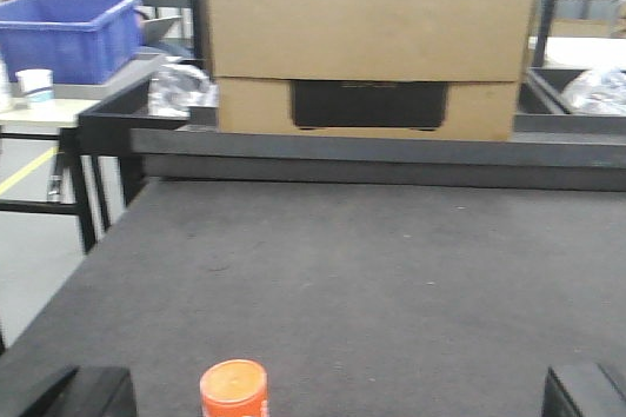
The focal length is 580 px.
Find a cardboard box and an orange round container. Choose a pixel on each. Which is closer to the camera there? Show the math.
Cardboard box: pixel (351, 57), depth ≈ 86.6 cm
Orange round container: pixel (233, 386), depth ≈ 41.8 cm
Depths: 41.8 < 86.6
Closer: orange round container
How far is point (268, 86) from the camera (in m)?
0.890
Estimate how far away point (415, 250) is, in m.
0.752
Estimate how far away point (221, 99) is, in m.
0.901
